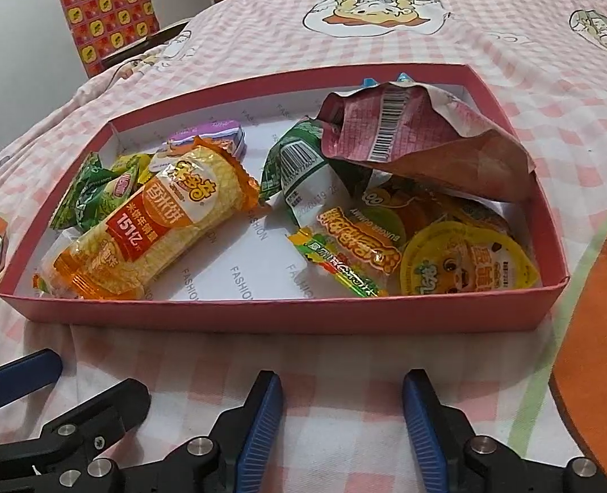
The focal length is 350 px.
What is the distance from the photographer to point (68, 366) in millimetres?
145

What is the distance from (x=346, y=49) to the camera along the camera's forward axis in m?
0.388

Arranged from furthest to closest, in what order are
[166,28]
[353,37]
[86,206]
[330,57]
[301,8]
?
[166,28]
[301,8]
[353,37]
[330,57]
[86,206]

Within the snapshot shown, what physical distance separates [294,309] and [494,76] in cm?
30.7

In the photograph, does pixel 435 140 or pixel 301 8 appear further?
pixel 301 8

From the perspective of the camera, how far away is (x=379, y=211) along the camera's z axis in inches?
5.15

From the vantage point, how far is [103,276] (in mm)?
146

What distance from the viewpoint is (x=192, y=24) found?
776 mm

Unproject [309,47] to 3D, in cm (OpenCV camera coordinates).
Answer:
(0.0, -27.2, 42.2)

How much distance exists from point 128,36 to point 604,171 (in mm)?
2654

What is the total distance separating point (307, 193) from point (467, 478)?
0.384 ft

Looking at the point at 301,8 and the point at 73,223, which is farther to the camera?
the point at 301,8

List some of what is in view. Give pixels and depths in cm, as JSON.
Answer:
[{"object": "maroon bag", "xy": [423, 135], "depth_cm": 9.5}]

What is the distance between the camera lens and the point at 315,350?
12.1 cm

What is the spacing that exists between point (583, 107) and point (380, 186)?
6.75 inches

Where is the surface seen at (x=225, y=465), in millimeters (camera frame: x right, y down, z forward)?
(-19, 47, 65)

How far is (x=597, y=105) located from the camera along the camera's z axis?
0.524 feet

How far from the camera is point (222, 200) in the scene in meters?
0.160
